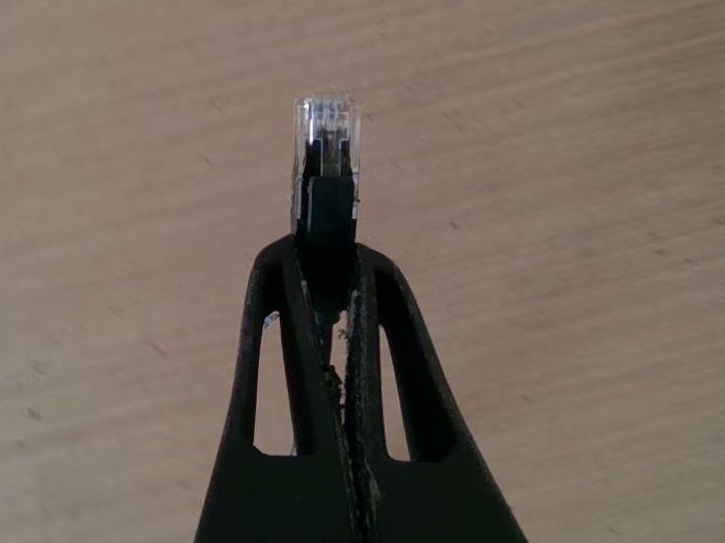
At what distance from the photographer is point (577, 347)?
0.228 metres

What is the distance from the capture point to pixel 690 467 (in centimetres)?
22.8

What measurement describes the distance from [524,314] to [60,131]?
0.171m

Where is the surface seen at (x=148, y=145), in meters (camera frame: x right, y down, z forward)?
(-0.074, -0.044, 0.215)

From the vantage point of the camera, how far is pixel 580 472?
0.224m

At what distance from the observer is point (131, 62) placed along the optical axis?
0.214m

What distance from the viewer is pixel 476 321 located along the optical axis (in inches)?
8.87

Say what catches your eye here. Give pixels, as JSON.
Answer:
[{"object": "ethernet cable", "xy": [327, 174]}]

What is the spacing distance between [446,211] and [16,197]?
0.489 feet

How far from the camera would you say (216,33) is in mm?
219

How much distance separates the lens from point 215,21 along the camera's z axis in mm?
218

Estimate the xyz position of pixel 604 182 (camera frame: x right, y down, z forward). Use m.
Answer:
(0.082, -0.030, 0.235)

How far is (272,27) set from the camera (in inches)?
8.73

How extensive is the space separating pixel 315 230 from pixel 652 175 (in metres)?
0.164

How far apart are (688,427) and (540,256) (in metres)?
0.075
